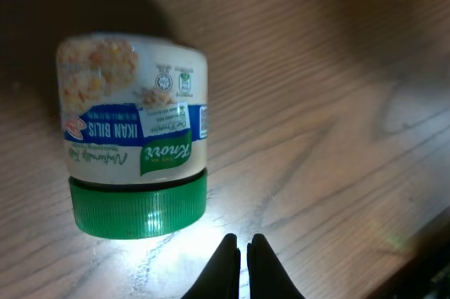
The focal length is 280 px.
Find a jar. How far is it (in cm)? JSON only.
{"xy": [133, 77], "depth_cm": 10.5}
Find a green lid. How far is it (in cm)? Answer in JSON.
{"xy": [123, 215], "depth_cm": 11.4}
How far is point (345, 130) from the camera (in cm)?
23.1
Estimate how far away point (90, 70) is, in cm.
10.3
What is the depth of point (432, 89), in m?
0.26
